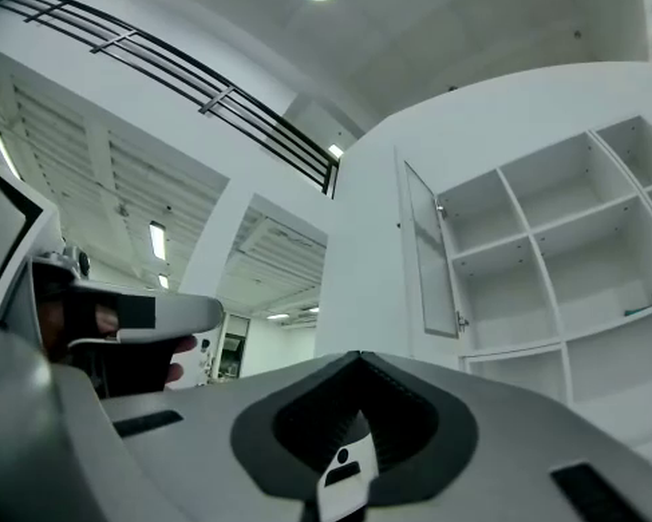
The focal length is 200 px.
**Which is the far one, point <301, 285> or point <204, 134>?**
Point <301, 285>.

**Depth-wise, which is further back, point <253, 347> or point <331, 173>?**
Point <253, 347>.

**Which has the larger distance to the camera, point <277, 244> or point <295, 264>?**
Point <295, 264>.

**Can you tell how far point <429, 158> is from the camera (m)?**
1.25 m.

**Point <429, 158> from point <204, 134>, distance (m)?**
1.80 m.

